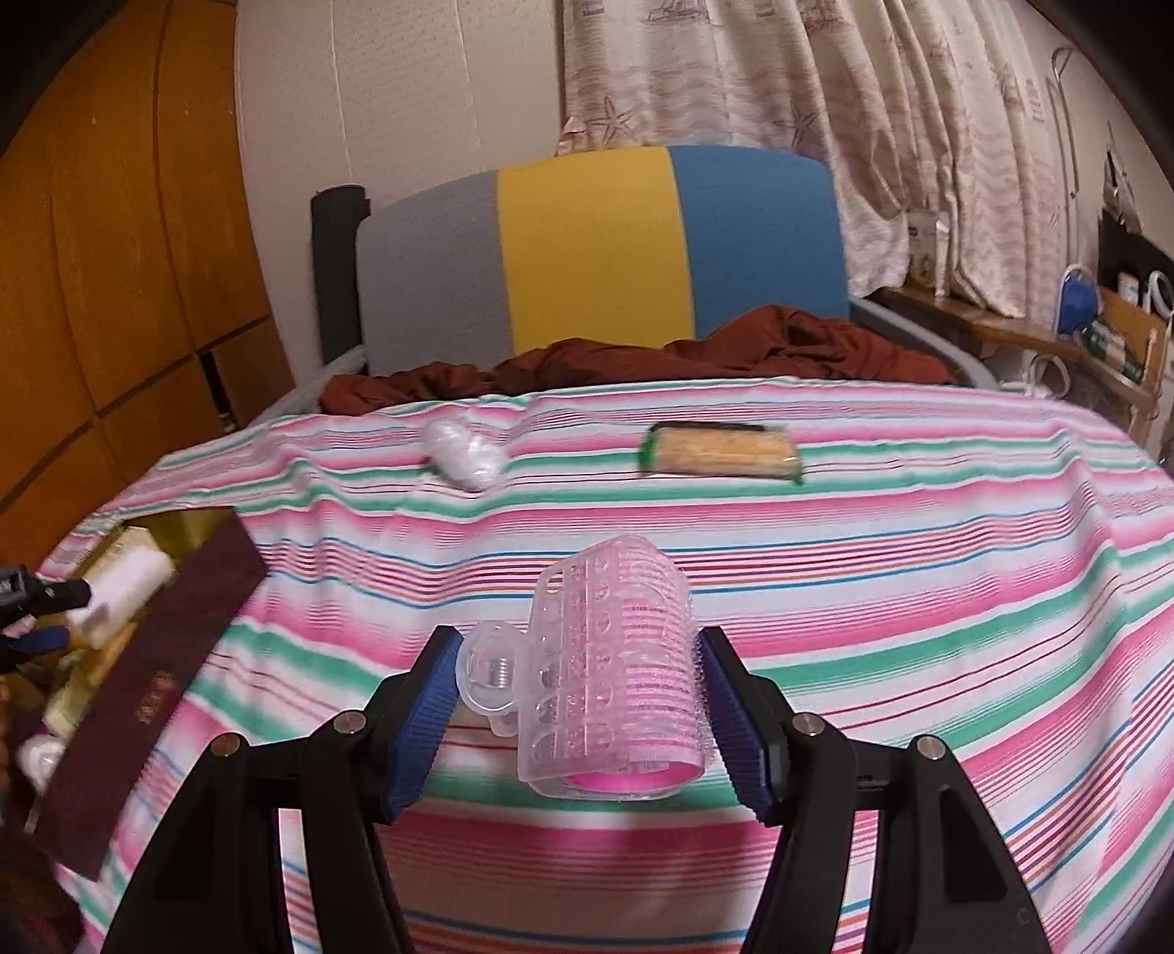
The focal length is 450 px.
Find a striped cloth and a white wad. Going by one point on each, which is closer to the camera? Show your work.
Striped cloth: at (880, 587), depth ~ 18.6 cm
White wad: at (464, 450), depth ~ 30.5 cm
Depths: 18.6 < 30.5
Answer: striped cloth
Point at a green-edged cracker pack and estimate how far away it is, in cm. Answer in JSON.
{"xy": [720, 453], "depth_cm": 27.2}
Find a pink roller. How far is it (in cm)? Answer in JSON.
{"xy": [616, 660], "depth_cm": 10.4}
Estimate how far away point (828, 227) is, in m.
0.734
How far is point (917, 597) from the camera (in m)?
0.175
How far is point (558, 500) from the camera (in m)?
0.276
